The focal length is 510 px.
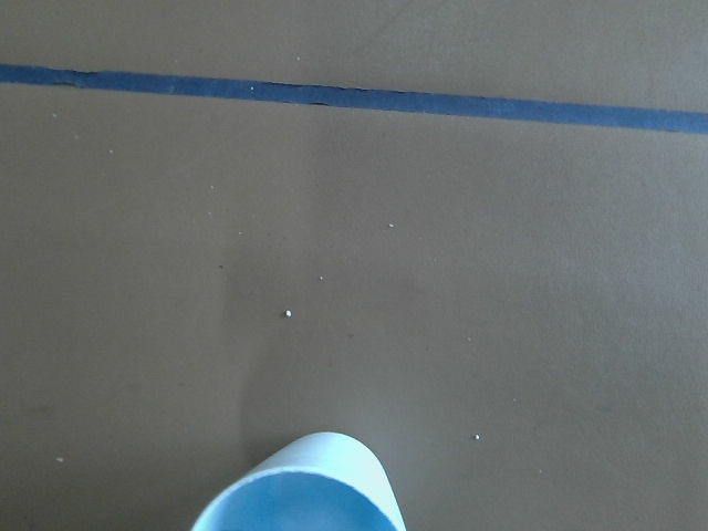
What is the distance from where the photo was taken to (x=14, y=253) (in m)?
0.259

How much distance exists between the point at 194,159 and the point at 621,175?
206 millimetres

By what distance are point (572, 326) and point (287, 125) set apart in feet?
0.548

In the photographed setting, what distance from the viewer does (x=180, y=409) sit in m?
0.248

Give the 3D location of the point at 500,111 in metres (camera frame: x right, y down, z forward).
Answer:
(0.070, -0.073, 0.246)

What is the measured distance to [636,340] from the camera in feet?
0.772

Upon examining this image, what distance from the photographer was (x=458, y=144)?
0.246m

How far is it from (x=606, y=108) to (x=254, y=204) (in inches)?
6.87

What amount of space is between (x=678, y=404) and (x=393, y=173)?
0.169m

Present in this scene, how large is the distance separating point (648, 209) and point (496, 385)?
4.28 inches

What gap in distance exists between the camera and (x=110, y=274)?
25.5 cm

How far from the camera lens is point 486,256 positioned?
0.242 metres

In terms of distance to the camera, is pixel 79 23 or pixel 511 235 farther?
pixel 79 23

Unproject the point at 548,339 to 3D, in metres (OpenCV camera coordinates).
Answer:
(0.090, 0.035, 0.238)

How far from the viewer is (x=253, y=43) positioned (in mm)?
256

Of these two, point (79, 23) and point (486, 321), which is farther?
point (79, 23)

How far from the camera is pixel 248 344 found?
24.8cm

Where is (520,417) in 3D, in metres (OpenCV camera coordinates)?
(0.076, 0.071, 0.237)

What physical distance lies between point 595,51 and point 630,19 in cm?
2.3

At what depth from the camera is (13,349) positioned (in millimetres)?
256
